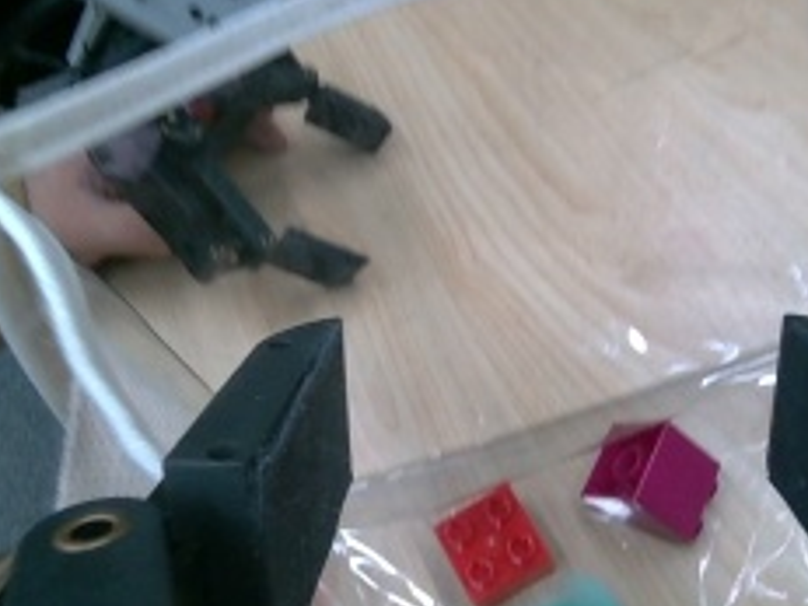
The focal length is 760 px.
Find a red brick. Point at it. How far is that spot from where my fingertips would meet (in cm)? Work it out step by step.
Where the fingertips would meet: pixel (555, 360), depth ≈ 11.2 cm
Red brick: pixel (491, 541), depth ≈ 26.4 cm
Ahead = object depth − fingertip depth = 26.4 − 11.2 = 15.2 cm
Right of the fingertips ≈ -1.0 cm
Down from the fingertips ≈ 7.2 cm
Distance = √(ahead² + right² + down²) = √(15.2² + (-1.0)² + 7.2²) = 16.8 cm
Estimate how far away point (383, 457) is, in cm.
30.6
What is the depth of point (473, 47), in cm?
42.3
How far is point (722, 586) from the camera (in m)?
0.262
